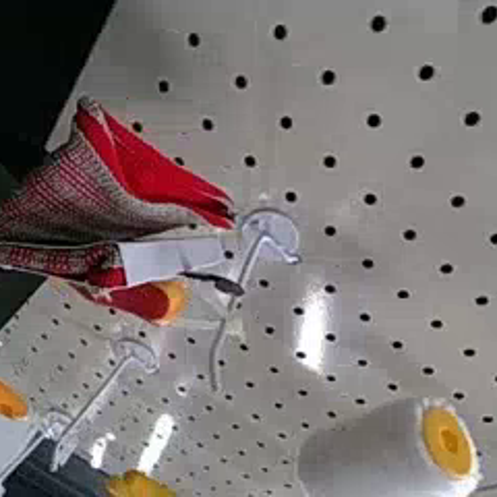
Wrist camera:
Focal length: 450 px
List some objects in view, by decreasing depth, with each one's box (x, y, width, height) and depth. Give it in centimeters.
metal pegboard hook: [209, 209, 93, 182], 26.3 cm
yellow object: [422, 408, 52, 70], 18.6 cm
white paint roller: [298, 400, 182, 97], 18.0 cm

